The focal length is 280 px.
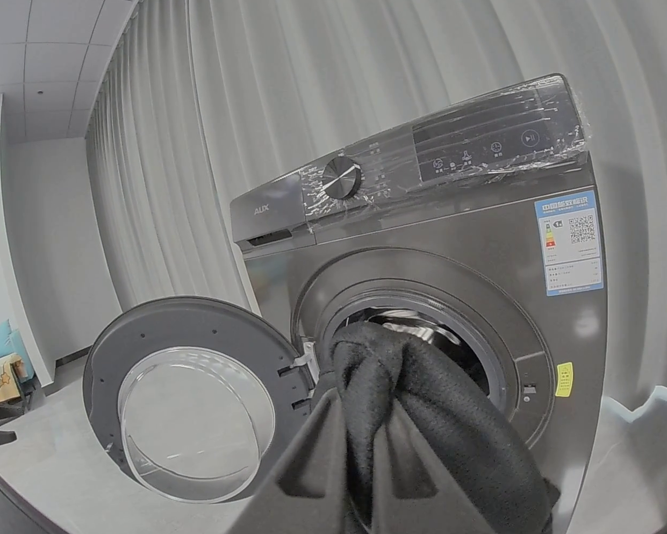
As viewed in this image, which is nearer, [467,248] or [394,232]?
[467,248]

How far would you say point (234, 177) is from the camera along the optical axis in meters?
1.149

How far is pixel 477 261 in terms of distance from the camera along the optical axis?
313mm

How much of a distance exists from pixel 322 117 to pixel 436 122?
26.42 inches

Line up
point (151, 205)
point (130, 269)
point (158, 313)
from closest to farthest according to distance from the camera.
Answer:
point (158, 313)
point (151, 205)
point (130, 269)

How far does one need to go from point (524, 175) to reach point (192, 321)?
1.781 ft

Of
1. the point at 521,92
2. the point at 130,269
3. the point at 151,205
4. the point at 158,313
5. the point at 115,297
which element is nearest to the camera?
the point at 521,92

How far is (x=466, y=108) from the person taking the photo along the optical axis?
0.879 ft

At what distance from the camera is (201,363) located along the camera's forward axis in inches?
18.20

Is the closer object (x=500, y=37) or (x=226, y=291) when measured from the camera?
(x=500, y=37)

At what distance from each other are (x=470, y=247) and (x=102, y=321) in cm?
439.4

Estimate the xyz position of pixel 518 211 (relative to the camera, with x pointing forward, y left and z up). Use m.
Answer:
(0.267, -0.205, 0.060)

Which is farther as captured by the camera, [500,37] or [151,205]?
[151,205]

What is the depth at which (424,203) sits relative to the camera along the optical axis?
325mm

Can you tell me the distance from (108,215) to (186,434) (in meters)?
3.330

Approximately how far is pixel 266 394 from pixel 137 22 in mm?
2855

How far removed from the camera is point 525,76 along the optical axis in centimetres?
47.4

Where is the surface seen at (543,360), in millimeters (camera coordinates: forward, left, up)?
(297, -270, -127)

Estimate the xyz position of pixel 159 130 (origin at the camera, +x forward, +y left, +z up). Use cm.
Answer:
(146.9, 110.6, 82.7)

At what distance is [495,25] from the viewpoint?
18.64 inches

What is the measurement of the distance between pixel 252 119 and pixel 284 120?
0.491 feet

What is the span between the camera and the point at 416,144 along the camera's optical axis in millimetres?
312

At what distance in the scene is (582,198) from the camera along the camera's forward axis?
0.729ft
